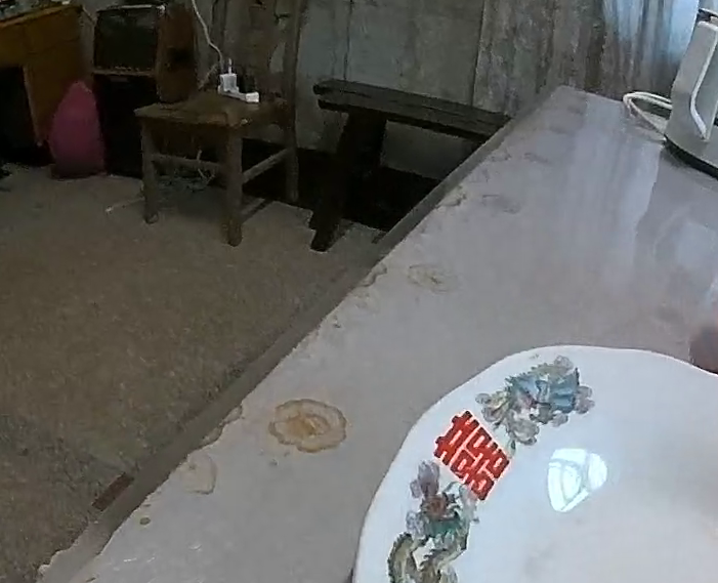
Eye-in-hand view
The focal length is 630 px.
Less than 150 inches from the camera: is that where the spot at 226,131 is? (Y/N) Y
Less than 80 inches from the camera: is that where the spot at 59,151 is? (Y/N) N
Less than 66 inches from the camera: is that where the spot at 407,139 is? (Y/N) N
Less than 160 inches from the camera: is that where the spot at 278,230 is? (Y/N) Y
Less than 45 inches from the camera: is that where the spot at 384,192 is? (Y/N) N
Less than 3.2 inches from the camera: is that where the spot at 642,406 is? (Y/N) N
